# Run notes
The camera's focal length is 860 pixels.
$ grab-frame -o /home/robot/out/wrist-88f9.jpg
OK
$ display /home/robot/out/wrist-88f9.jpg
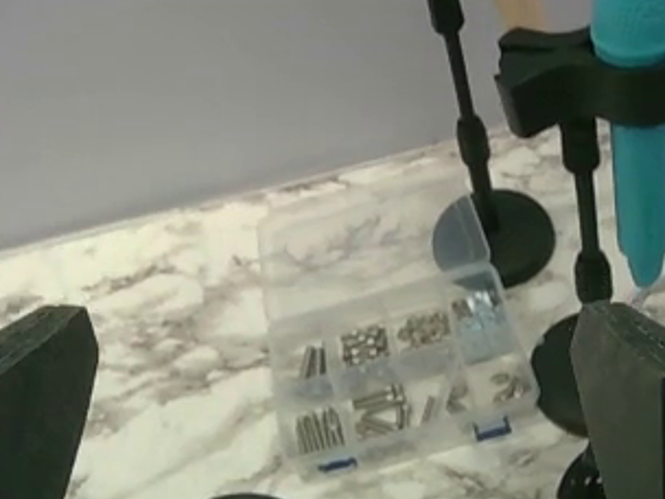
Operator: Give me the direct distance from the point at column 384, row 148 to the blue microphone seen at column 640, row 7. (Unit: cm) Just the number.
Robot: 51.0
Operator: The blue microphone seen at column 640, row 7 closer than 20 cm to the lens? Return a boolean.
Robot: false
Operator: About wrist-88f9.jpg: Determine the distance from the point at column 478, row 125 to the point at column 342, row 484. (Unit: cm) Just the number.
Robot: 29.8
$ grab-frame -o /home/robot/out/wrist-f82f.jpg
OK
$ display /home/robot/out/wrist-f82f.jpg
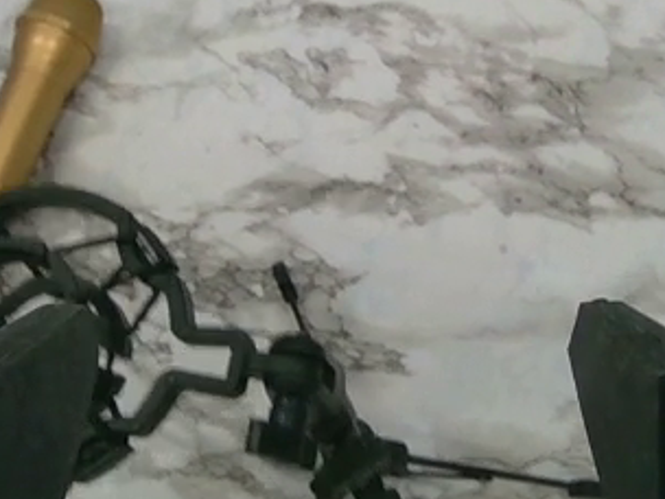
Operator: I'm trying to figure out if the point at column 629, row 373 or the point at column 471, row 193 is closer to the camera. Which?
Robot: point at column 629, row 373
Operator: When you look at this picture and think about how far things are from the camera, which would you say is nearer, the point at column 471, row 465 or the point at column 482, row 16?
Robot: point at column 471, row 465
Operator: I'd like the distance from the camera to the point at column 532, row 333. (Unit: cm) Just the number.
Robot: 42.5
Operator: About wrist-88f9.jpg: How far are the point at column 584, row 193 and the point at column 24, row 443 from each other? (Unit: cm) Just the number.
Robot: 43.3
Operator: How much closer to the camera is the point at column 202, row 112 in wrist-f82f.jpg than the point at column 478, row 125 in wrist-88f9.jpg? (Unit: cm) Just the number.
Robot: 16.2
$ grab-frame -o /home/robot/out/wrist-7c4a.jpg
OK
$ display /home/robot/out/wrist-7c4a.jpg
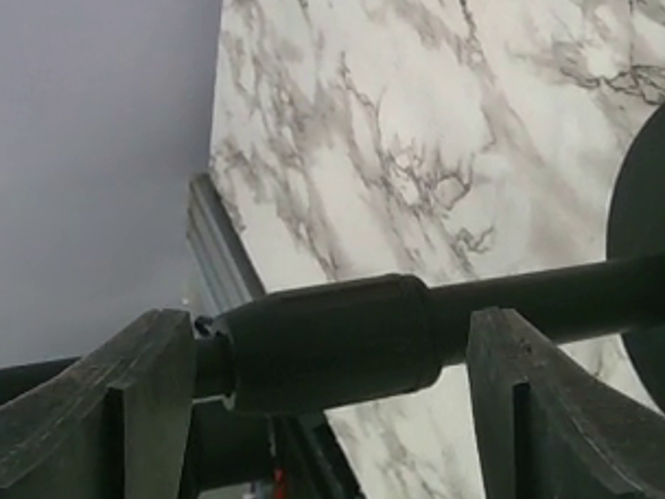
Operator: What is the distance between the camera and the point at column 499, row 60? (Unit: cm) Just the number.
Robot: 33.1
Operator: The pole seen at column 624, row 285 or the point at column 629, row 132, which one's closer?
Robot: pole seen at column 624, row 285
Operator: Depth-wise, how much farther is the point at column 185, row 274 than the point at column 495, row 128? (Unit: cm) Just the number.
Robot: 55.2
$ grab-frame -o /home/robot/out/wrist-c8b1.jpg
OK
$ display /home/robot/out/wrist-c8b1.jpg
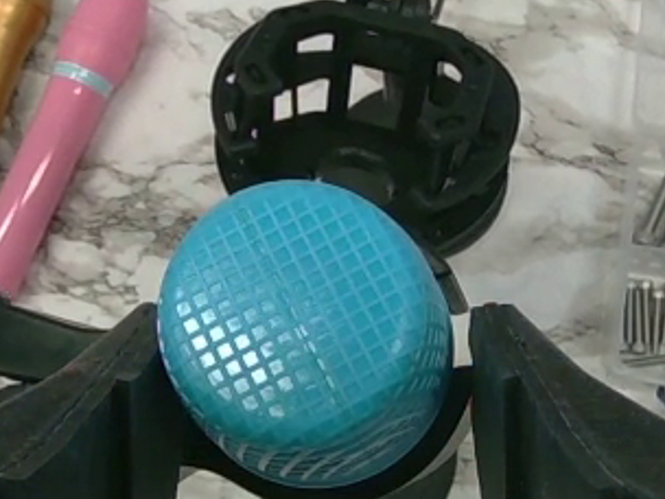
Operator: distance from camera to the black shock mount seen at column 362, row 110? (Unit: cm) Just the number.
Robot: 33.4
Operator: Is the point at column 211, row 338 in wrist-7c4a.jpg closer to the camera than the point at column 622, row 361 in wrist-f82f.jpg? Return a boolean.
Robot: false
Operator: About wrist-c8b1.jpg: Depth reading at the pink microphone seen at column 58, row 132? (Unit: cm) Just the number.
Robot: 50.6
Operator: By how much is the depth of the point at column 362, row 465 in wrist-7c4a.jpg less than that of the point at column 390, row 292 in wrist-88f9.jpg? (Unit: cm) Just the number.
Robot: 26.7
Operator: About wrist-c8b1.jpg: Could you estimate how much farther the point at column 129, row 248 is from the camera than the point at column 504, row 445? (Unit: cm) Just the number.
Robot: 39.8
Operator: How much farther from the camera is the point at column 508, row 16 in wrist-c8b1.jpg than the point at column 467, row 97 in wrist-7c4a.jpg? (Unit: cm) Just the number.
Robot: 17.5
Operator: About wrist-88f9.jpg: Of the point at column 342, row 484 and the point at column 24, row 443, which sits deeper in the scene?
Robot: point at column 342, row 484
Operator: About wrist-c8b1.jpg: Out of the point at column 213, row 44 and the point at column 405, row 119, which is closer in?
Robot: point at column 405, row 119
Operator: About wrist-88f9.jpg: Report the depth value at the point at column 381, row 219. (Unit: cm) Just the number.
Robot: 83.5
